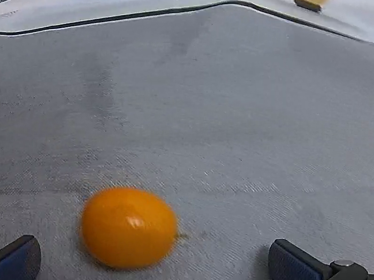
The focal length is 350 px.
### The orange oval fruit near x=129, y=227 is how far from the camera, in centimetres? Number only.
13.2

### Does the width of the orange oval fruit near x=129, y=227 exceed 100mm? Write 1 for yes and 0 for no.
0

